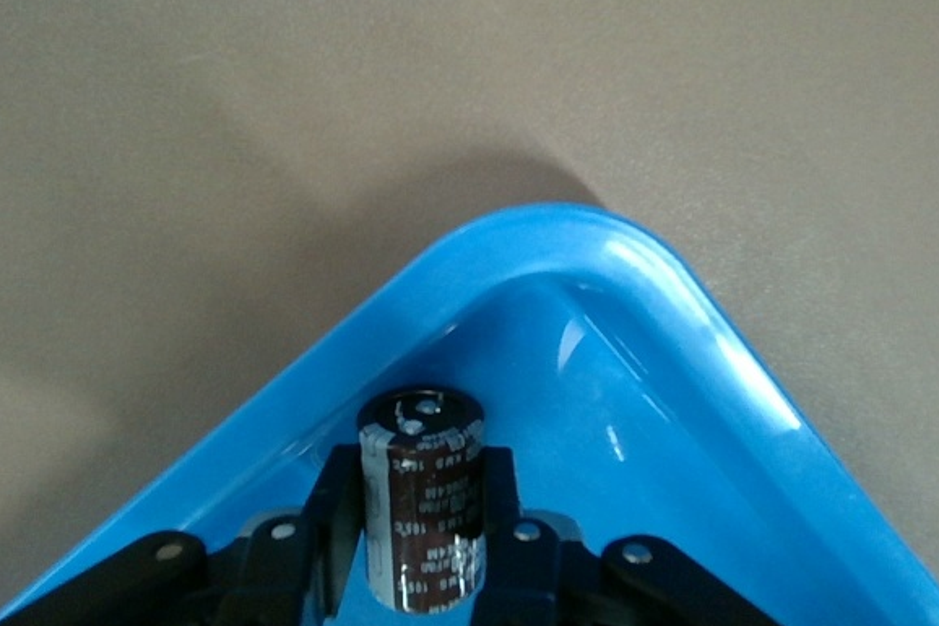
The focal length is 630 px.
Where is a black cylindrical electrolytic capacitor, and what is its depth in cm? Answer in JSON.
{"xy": [419, 521], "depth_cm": 13.6}
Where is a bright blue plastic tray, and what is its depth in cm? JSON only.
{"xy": [701, 342], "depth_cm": 12.7}
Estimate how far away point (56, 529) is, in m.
0.175
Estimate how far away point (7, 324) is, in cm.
15.8
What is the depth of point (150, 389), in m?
0.163
